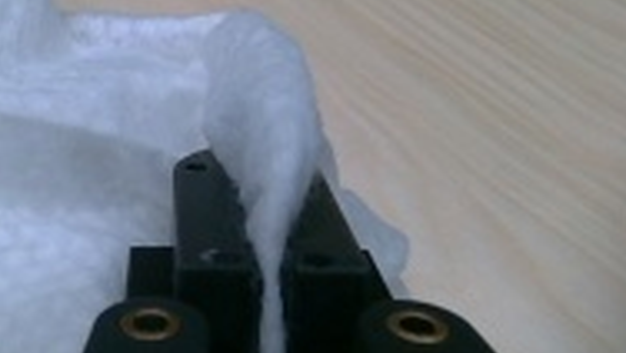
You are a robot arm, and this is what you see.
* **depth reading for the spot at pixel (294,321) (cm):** 7.6
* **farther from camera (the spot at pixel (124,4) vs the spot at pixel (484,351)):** spot at pixel (124,4)
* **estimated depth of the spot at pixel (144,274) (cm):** 8.3
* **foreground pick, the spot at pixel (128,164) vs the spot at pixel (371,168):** spot at pixel (128,164)
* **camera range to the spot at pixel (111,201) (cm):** 10.2
